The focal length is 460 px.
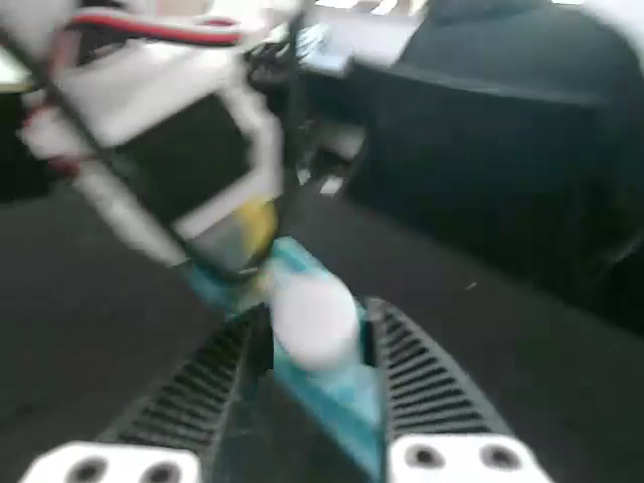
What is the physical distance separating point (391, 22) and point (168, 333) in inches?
95.25

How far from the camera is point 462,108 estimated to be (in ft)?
2.34

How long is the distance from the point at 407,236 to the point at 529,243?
30.6 cm

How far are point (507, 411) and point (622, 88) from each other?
67.6 centimetres

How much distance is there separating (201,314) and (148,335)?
0.05 meters

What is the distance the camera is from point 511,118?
674 millimetres

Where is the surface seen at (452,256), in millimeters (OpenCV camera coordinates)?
(156, 23, 524)

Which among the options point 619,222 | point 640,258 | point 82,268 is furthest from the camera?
point 640,258

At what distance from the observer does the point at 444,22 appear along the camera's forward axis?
0.91 meters

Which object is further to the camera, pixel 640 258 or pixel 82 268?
pixel 640 258

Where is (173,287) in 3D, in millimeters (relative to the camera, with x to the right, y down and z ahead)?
(-134, 48, 430)

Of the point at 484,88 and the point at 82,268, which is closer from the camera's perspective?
the point at 82,268

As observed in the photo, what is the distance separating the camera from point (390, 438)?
8.1 cm

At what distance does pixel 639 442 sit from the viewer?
320 millimetres

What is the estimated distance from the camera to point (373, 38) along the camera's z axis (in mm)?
2483

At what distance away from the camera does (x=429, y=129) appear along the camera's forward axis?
0.77 meters

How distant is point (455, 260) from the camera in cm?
51.5
